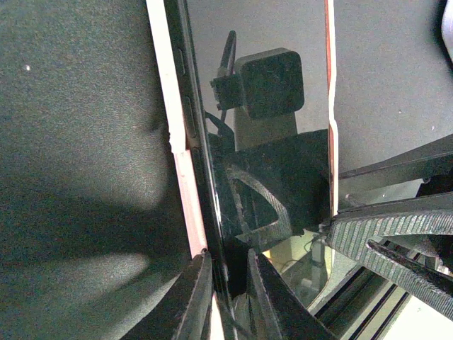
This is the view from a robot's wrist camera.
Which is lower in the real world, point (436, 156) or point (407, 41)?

point (407, 41)

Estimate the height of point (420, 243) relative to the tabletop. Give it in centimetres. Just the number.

3.8

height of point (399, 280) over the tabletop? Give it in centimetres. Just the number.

4.5

